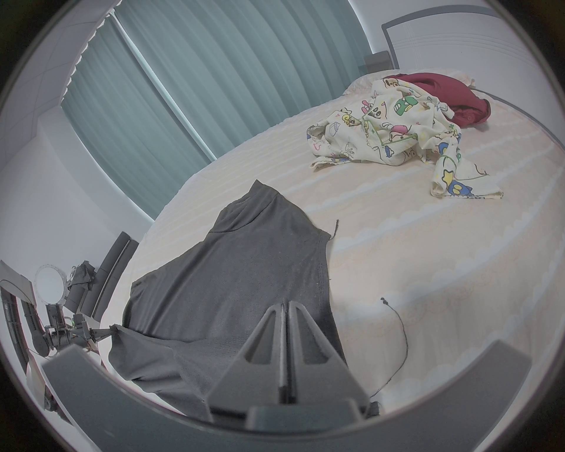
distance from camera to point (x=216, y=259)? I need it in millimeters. About 253 mm
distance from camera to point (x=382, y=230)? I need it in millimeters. About 156 mm
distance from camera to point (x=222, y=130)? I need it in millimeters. About 1234 mm
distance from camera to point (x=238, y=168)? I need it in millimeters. About 591 mm
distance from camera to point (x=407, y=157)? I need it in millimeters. About 192 mm
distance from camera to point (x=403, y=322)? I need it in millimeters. About 94 mm
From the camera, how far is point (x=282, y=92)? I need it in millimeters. About 1033 mm
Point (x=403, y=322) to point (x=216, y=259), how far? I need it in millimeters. About 270 mm
